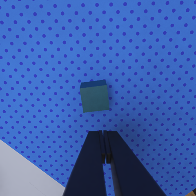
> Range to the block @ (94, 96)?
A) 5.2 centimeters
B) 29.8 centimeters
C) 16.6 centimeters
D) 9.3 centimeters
C)
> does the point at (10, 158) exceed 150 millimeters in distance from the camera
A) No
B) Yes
B)
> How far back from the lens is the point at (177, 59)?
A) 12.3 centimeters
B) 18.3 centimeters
B)
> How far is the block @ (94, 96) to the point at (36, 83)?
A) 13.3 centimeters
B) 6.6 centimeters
B)
